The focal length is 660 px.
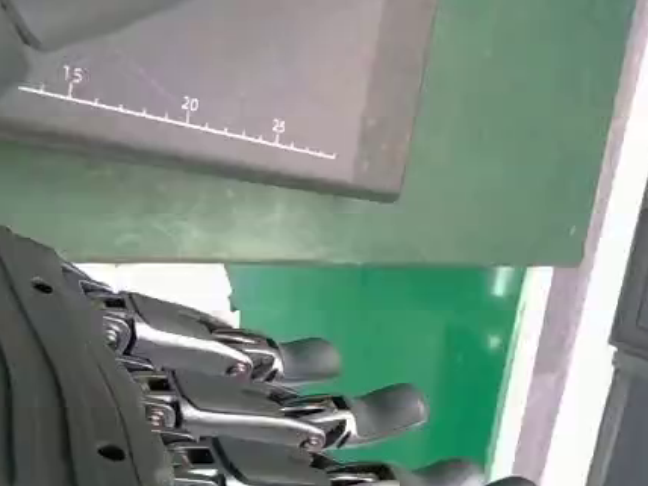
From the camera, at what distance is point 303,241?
0.381 meters

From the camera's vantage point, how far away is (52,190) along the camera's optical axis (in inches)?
11.23

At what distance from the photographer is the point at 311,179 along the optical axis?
333 millimetres

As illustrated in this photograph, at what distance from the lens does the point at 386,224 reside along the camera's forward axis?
0.425 m

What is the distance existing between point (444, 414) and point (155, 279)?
0.352m

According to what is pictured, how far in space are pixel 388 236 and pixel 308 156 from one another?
0.120 metres

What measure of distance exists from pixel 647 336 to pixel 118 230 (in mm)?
2174

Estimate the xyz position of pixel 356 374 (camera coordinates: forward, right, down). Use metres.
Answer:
(0.502, 0.026, 0.101)

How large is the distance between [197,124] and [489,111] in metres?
0.261

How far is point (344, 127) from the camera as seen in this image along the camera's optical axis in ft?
1.109

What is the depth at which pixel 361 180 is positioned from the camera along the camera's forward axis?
354mm

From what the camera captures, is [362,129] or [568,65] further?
[568,65]

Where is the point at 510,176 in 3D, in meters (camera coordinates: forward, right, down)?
(0.509, 0.149, -0.053)

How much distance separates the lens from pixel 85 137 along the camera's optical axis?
10.02 inches

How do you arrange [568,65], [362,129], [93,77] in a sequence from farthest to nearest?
[568,65]
[362,129]
[93,77]

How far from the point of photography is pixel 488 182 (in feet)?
1.606

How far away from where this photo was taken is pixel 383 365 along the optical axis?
52.4 cm

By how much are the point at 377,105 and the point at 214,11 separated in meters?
0.105

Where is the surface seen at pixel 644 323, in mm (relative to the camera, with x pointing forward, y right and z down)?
(2113, 1086, 272)

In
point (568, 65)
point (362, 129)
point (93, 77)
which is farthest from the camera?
point (568, 65)

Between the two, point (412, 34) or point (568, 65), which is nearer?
point (412, 34)

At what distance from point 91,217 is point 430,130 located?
0.227 metres

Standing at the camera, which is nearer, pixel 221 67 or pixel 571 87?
pixel 221 67
